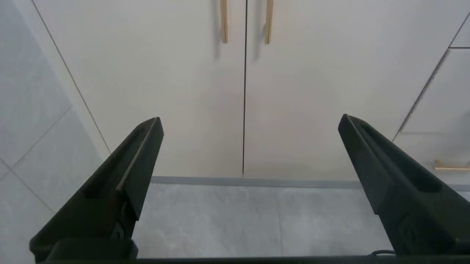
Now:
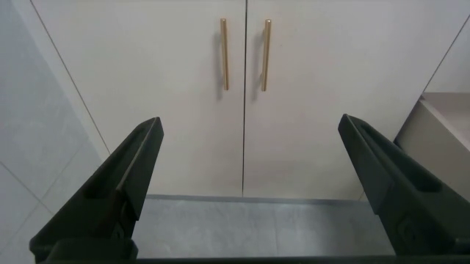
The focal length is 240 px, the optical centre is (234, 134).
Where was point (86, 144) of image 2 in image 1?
[70, 114]
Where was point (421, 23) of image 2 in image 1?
out of view
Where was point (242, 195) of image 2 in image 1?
[243, 177]
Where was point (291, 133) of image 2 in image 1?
[297, 99]
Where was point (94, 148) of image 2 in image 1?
[79, 120]
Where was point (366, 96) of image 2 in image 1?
[382, 52]
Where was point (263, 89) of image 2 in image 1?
[266, 42]
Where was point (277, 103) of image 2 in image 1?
[282, 61]
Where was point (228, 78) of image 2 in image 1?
[227, 28]
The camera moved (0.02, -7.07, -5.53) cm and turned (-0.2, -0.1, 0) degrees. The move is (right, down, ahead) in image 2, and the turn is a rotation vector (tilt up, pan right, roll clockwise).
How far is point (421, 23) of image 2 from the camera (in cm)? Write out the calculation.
Same point in image 1: out of view, so can't triangulate
Depth ≈ 37.7 cm
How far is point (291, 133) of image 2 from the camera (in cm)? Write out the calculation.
Same point in image 1: (297, 99)
Lens distortion: small
Without the rotation = (297, 99) rotated by (0.2, 0.1, 0) degrees = (297, 98)
Shift in y = 98 - 133 = -35 px
Pixels from centre = 98 - 134 = -36 px
Depth = (focal length · move down - pixels from centre · move ahead) / shift = (240 · (-7.07) - (-36) · (-5.53)) / (-35) = (-1696.8 - 199.08) / (-35) = -1895.88 / (-35) = 54.2 cm
